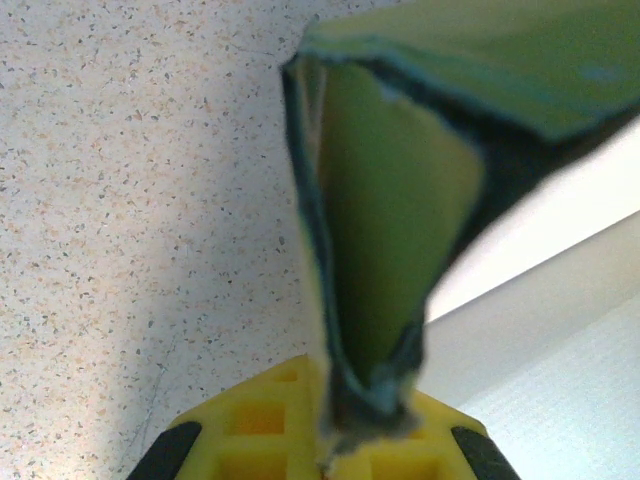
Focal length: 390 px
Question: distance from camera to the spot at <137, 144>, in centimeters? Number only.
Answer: 23.1

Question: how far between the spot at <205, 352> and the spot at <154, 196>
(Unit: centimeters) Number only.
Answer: 10.2

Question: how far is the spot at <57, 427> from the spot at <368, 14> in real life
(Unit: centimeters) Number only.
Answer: 32.1

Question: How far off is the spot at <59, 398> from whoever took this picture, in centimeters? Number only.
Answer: 23.2

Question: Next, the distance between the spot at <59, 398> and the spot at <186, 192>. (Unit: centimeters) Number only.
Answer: 14.6

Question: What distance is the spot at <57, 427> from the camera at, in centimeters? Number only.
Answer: 23.3

